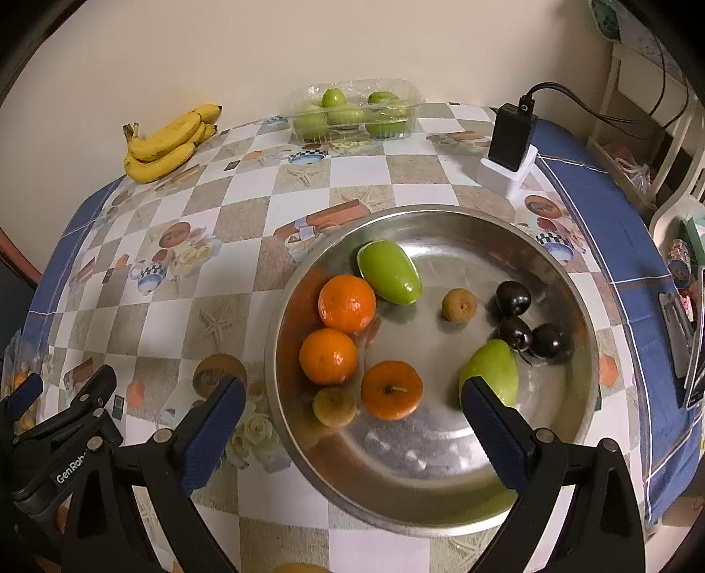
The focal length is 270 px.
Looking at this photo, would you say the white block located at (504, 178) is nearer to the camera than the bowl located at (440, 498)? No.
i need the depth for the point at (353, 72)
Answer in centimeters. Roughly 33.9 cm.
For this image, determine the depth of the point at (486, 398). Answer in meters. Roughly 0.086 m.
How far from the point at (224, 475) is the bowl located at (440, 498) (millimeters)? Roughly 152 mm.
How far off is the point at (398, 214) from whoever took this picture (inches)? Roughly 8.1 in.
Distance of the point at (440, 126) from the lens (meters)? Roughly 0.328 m.
